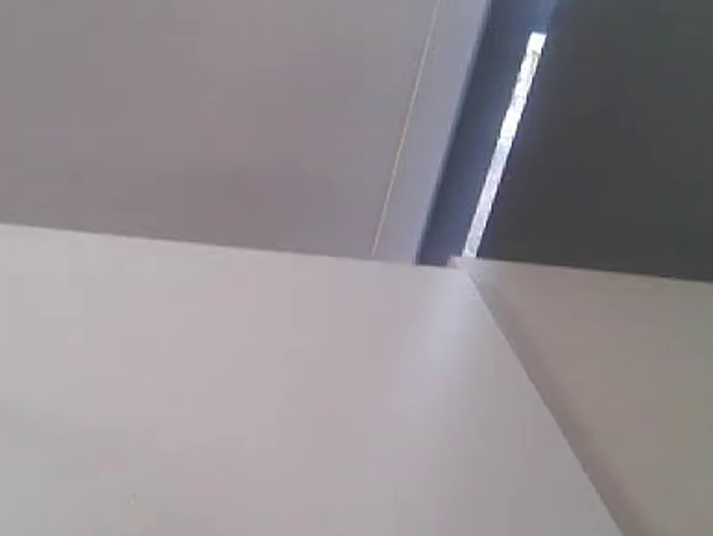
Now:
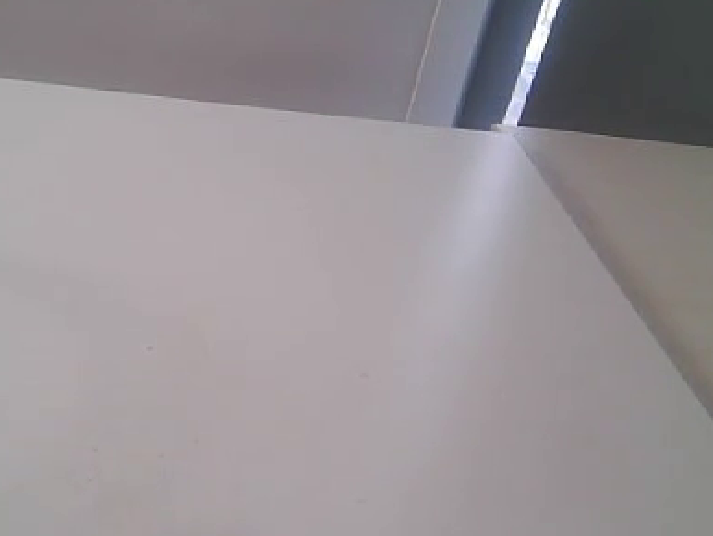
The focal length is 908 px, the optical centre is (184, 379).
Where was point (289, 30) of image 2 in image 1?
[264, 170]
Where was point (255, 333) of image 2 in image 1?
[230, 479]
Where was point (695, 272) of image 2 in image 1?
[629, 408]
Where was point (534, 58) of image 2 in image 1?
[489, 193]
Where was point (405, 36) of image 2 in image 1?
[370, 174]
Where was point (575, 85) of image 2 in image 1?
[528, 217]
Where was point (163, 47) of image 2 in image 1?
[150, 185]
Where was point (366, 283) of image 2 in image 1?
[330, 426]
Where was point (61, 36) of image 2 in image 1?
[57, 176]
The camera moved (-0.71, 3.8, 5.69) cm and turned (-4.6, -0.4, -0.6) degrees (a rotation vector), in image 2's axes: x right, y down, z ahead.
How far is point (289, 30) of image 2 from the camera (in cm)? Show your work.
Same point in image 1: (264, 170)
Lens distortion: small
Without the rotation = (264, 170) rotated by (4.6, 0.4, 0.6) degrees = (275, 92)
Parallax in y = 92 − 30 = 62 px
Pixels from centre = 92 − 379 = -287 px
Depth = (focal length × move down − pixels from centre × move ahead) ÷ parallax = (908 × 3.8 − (-287) × 5.69) ÷ 62 = (3450.4 − (-1633.03)) ÷ 62 = 5083.43 ÷ 62 = 82.0 cm
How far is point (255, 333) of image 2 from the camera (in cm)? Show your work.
Same point in image 1: (230, 479)
Lens distortion: small
Without the rotation = (230, 479) rotated by (4.6, 0.4, 0.6) degrees = (235, 406)
Parallax in y = 406 − 333 = 73 px
Pixels from centre = 406 − 379 = 27 px
Depth = (focal length × move down − pixels from centre × move ahead) ÷ parallax = (908 × 3.8 − 27 × 5.69) ÷ 73 = (3450.4 − 153.63) ÷ 73 = 3296.77 ÷ 73 = 45.2 cm
